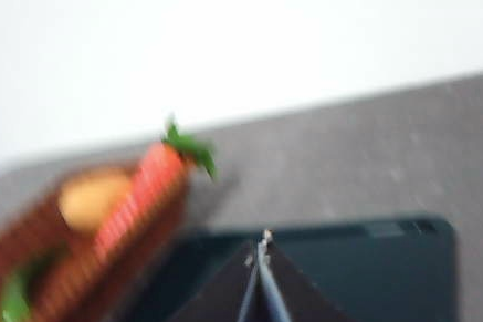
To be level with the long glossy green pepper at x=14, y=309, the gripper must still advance 25.6 cm.
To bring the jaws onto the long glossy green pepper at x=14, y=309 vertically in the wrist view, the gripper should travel 20.9 cm down.
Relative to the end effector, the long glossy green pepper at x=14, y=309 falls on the left.
